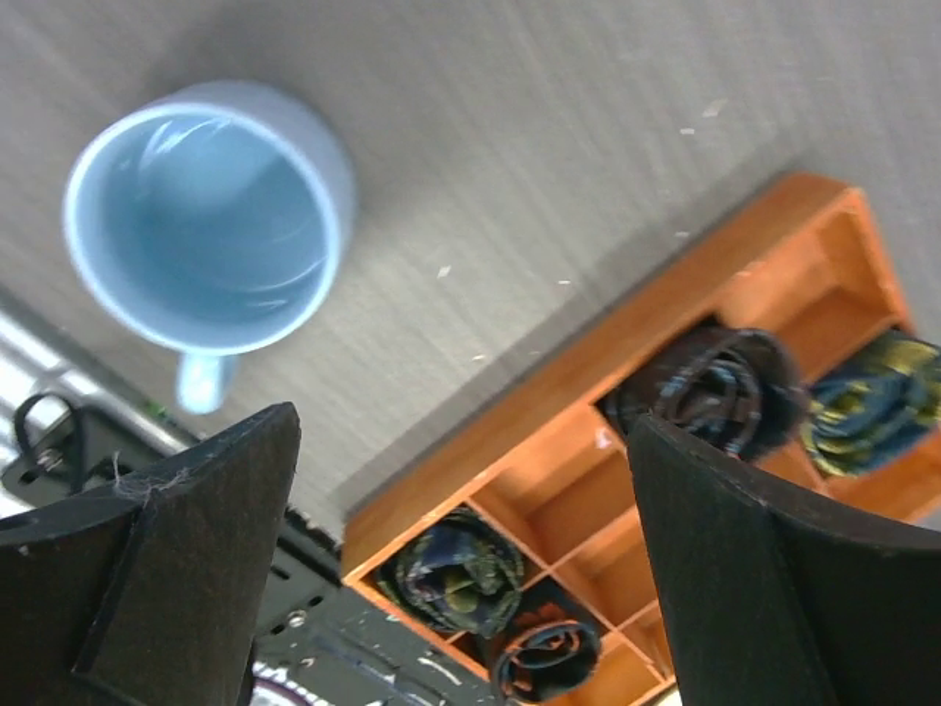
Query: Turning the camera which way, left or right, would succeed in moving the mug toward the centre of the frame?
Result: Left
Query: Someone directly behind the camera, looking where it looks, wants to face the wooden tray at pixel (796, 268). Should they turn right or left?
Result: Right
